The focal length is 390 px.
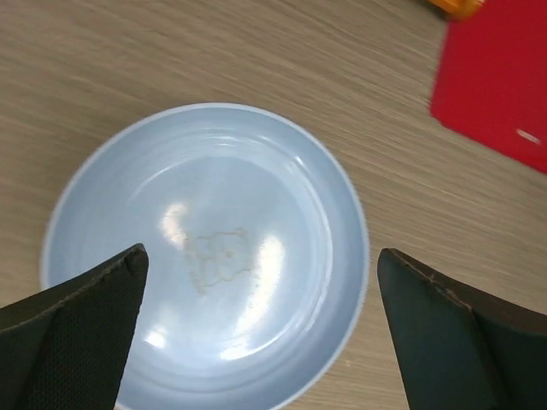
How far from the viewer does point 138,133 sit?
22.3 centimetres

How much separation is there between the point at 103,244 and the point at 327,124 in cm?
17.9

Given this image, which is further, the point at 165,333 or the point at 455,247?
the point at 455,247

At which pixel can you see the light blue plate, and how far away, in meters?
(205, 264), 0.256 meters

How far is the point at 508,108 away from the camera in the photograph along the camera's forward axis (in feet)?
1.181

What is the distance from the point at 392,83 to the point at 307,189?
12.7 centimetres

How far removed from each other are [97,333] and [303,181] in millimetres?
184

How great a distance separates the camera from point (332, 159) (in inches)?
10.31

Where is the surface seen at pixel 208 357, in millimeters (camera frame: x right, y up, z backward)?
(-42, -99, -252)

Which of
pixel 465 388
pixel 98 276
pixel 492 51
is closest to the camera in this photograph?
pixel 465 388

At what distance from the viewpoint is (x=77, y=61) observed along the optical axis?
24.4 centimetres

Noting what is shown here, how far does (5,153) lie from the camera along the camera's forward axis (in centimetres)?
22.7

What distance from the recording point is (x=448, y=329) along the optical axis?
0.308ft

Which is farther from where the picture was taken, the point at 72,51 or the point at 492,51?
the point at 492,51

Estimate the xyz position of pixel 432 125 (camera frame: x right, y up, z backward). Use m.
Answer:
(0.136, 0.068, -0.332)

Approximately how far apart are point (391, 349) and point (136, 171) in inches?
9.14

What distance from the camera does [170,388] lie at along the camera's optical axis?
24.0 centimetres

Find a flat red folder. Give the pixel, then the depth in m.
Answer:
[522, 75], 0.368 m

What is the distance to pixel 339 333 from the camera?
261 mm
